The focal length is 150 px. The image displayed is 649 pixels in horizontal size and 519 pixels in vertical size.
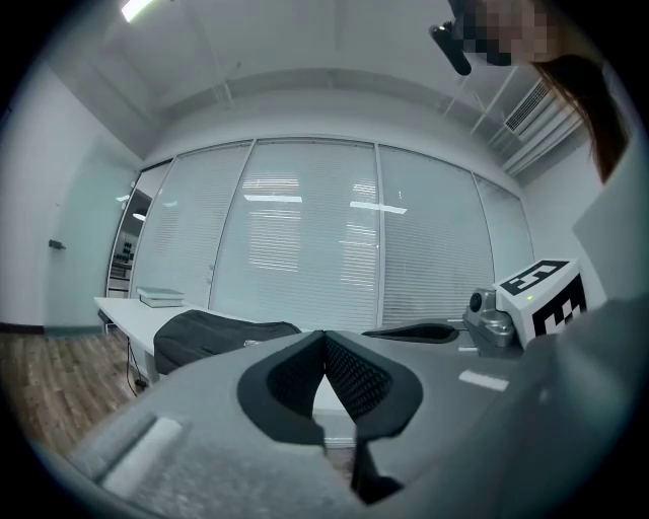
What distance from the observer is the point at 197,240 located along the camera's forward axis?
0.971 meters

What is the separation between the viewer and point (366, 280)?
0.918 metres

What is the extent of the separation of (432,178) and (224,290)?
185.7cm

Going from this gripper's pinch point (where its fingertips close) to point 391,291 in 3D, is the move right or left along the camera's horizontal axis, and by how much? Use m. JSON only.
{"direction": "right", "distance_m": 0.410}

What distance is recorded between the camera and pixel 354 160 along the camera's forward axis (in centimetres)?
111.9

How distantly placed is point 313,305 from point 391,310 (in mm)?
478

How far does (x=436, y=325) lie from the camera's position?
0.126 m

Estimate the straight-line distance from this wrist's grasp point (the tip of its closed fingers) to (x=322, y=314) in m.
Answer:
0.821

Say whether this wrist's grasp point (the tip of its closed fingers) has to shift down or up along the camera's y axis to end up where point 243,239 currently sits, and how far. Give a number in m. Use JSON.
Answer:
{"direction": "up", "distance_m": 0.170}

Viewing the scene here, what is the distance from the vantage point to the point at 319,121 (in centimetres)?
122.3

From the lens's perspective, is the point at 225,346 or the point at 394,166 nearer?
the point at 225,346

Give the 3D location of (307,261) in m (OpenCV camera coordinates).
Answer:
(-0.103, 0.027, 0.946)

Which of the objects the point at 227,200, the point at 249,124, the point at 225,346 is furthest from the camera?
the point at 249,124

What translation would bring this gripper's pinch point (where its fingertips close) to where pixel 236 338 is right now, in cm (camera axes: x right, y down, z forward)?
(-29.8, 21.8, 32.2)

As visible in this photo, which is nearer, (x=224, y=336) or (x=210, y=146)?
(x=224, y=336)

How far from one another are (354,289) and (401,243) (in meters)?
0.439

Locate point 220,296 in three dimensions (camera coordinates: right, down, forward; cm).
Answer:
(-69.6, 26.8, 89.5)

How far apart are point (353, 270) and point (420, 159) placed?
122.3 centimetres

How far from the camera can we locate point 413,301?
87.3cm

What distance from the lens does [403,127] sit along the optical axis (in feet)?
4.000

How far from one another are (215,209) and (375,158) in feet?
4.493

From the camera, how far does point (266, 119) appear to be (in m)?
1.250

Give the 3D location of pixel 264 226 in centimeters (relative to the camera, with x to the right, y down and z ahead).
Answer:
(-41.2, -20.7, 99.7)

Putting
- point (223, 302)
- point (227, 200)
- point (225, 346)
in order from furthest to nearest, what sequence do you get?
1. point (227, 200)
2. point (223, 302)
3. point (225, 346)

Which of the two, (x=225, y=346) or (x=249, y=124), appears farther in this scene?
(x=249, y=124)

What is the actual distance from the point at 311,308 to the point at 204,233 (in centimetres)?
97.3

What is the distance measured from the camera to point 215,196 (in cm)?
105.8
